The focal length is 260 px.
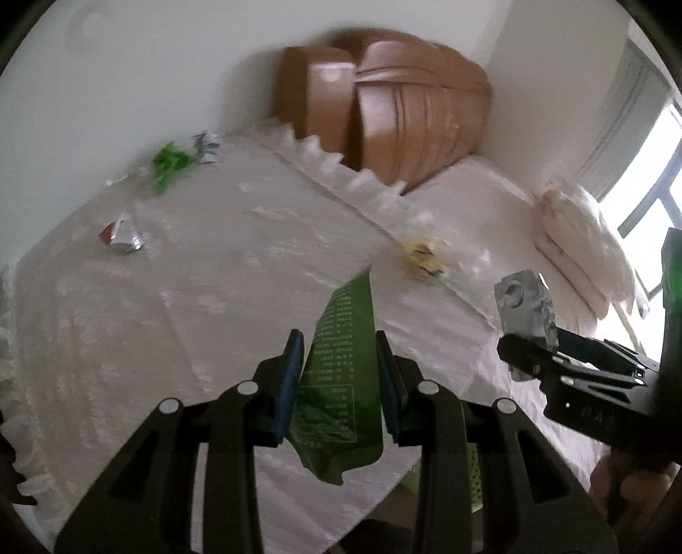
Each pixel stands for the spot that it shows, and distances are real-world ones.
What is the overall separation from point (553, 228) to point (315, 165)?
1.129 metres

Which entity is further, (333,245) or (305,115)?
(305,115)

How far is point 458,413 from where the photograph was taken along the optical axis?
0.200ft

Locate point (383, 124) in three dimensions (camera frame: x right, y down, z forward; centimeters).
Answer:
(11.8, -38.2, 56.4)

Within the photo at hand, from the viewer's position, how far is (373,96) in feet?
1.649

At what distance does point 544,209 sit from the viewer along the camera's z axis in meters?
1.000

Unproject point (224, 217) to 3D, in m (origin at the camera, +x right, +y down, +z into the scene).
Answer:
(-0.151, -0.082, 0.326)

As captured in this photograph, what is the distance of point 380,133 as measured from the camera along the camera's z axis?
572 millimetres

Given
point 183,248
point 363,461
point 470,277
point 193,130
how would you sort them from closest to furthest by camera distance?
point 363,461
point 183,248
point 470,277
point 193,130

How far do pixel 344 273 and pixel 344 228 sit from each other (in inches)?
2.86

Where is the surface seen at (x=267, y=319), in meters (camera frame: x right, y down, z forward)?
(-0.071, 0.043, 0.259)

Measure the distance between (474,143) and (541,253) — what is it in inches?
29.84

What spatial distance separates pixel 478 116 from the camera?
3.468 feet

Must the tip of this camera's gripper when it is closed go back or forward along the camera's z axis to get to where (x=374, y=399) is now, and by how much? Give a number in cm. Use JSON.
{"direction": "back", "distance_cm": 4.4}

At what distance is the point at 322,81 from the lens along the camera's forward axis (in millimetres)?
394

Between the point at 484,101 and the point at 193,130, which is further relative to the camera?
the point at 484,101

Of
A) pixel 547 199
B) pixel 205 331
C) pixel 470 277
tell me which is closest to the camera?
pixel 205 331

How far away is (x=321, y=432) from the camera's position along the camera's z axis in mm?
86

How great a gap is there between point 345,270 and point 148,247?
0.260 meters

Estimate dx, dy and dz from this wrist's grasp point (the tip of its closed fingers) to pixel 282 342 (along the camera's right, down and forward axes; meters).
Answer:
(-0.052, 0.029, 0.118)

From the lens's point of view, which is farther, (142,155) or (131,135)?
(142,155)

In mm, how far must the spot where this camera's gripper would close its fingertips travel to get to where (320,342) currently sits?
21

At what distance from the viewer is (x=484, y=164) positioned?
52.79 inches

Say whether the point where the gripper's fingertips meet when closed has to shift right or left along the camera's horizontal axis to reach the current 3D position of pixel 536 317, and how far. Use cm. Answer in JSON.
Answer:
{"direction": "right", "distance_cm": 12.1}

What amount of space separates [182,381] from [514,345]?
272 millimetres

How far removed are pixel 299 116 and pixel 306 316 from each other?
0.397 meters

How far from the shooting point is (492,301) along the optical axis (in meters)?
0.315
